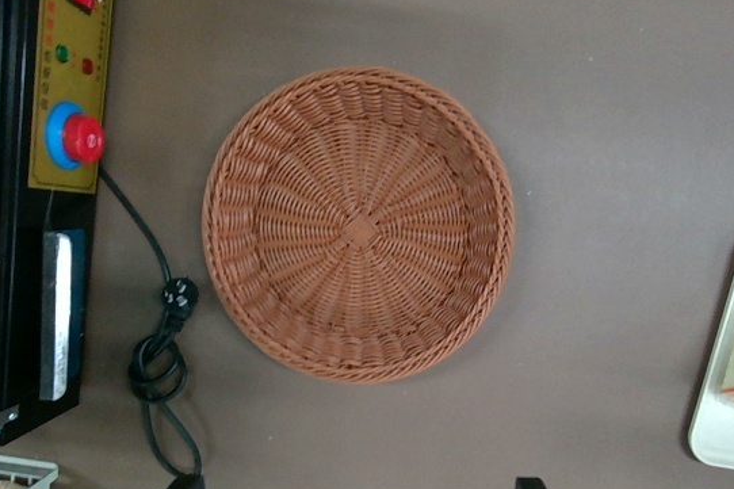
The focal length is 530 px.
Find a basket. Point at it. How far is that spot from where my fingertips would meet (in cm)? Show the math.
Where the fingertips would meet: pixel (364, 485), depth ≈ 16.3 cm
Basket: pixel (359, 225), depth ≈ 53.3 cm
Ahead = object depth - fingertip depth = 53.3 - 16.3 = 37.0 cm
Right of the fingertips ≈ -3.2 cm
Down from the fingertips ≈ -14.5 cm
Total distance = √(ahead² + right² + down²) = √(37.0² + (-3.2)² + (-14.5)²) = 39.9 cm
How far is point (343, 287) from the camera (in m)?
0.544
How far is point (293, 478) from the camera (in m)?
0.593
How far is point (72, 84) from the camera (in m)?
0.459
